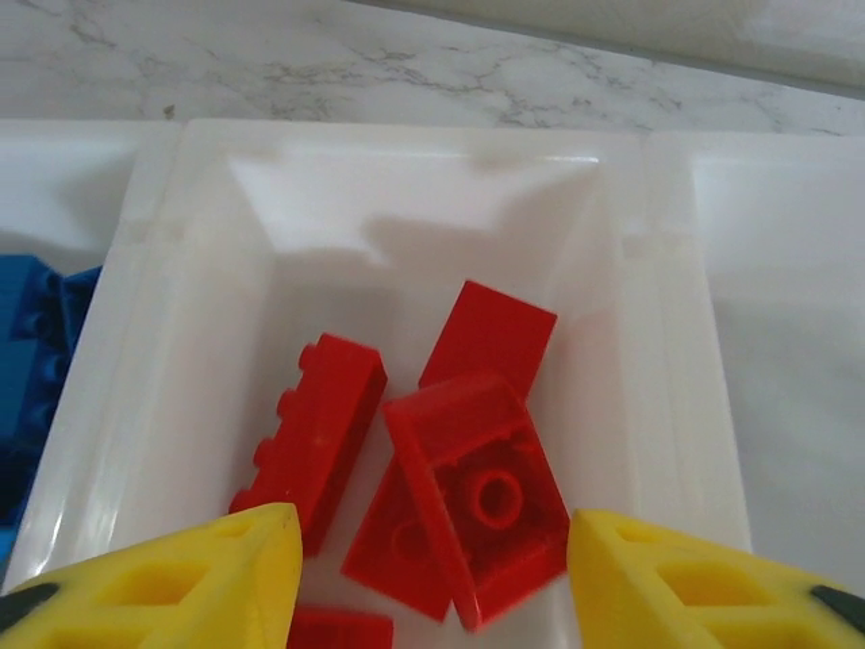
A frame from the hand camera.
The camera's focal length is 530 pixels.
For the next grasp on the red studded lego @ (319, 628), shift left or shift right? left
What's the forward offset of the red studded lego @ (319, 628) from the fingertips along the tool axis? 2.6cm
Which vertical way does the arm shift, in its camera's picture, to aim straight at the red studded lego @ (319, 628)? down
